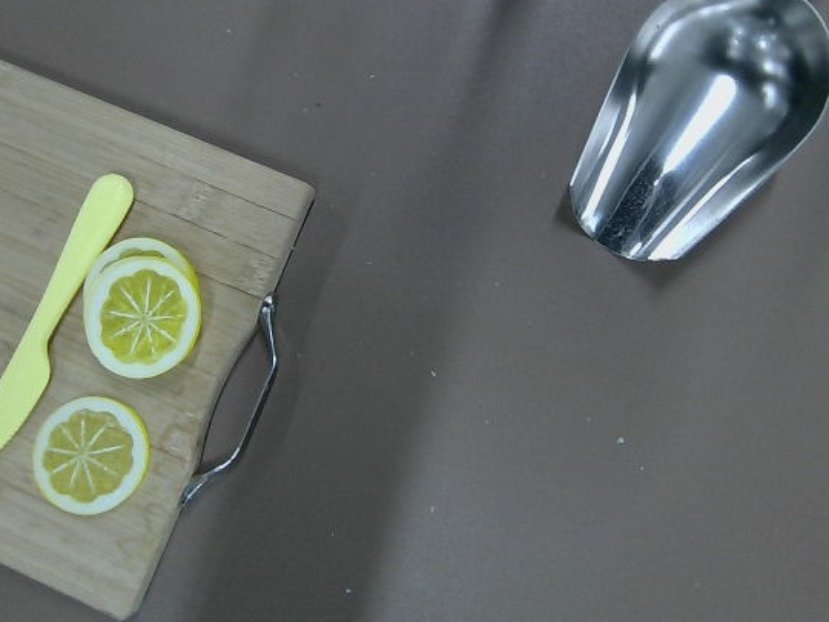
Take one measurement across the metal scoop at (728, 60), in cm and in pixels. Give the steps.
Actual size: about 9.5 cm
Opposite edges: (667, 2), (809, 136)
Size in pixels = sqrt((809 - 667)^2 + (136 - 2)^2) = 195 px
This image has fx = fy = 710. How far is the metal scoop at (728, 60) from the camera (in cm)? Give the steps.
Depth = focal length * actual size / size in pixels = 710 * 9.5 / 195 = 34.6 cm
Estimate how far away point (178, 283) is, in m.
0.353
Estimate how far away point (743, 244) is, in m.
0.376
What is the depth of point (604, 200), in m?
0.365
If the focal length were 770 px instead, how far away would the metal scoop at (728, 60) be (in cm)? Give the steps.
Depth = focal length * actual size / size in pixels = 770 * 9.5 / 195 = 37.5 cm
